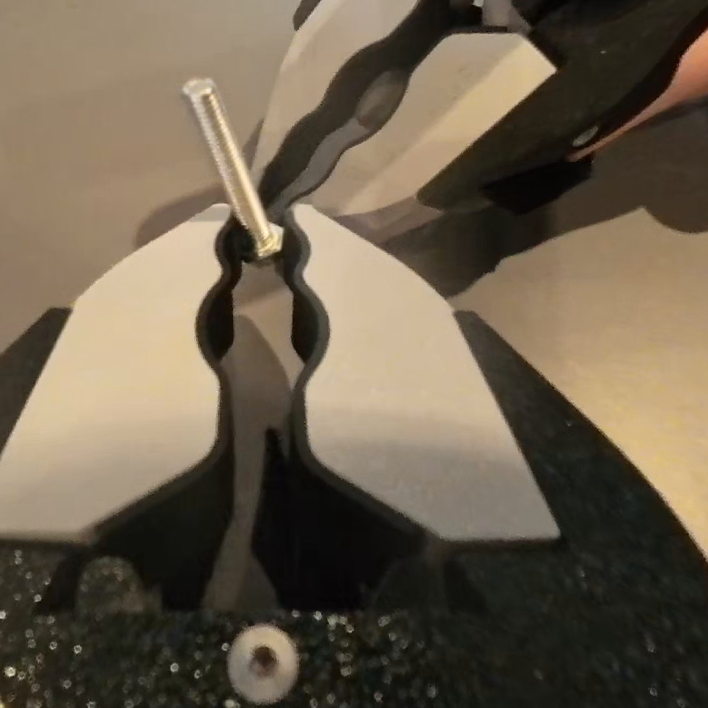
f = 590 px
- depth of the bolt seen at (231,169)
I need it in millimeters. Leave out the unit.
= 102
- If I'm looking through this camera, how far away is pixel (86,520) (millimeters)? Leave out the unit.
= 65
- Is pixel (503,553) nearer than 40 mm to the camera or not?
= Nope.
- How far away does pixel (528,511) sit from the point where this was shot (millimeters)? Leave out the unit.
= 74
